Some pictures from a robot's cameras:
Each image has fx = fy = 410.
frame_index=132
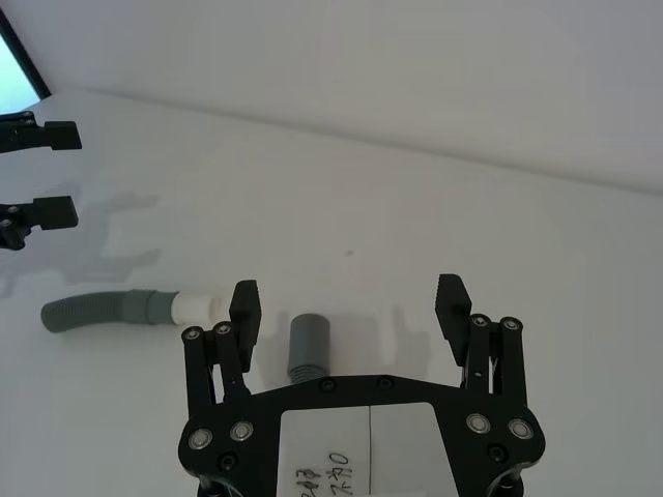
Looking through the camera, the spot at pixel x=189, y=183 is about 50.9 centimeters away.
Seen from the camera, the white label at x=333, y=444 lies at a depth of 10.1 centimeters.
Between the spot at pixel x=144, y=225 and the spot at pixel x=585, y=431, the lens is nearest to the spot at pixel x=585, y=431.
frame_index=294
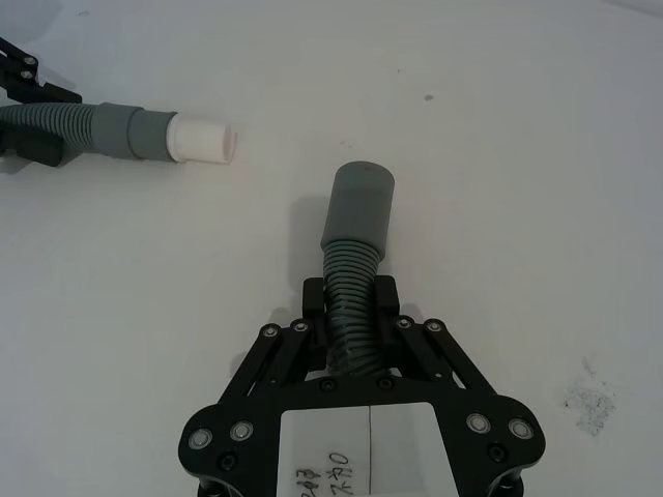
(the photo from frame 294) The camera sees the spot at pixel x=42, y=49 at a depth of 27.0 centimeters.
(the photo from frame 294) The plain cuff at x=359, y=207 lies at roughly 17.6 centimeters from the camera.
